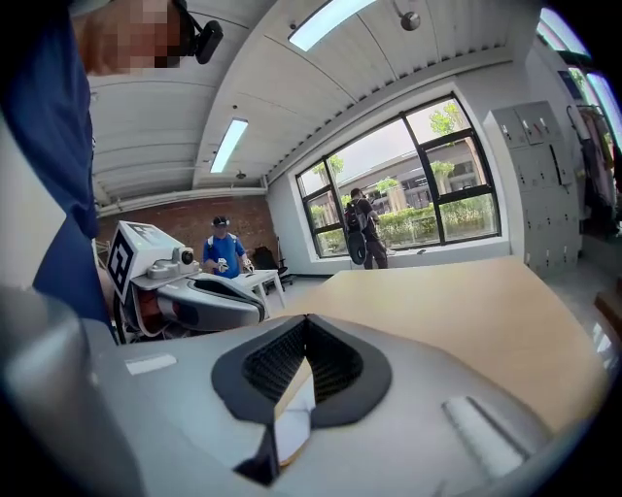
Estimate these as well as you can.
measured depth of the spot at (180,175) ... 220 cm
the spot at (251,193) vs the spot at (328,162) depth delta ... 68 cm
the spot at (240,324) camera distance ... 11 cm
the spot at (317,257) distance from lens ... 353 cm
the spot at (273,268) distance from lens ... 346 cm
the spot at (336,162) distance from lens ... 270 cm
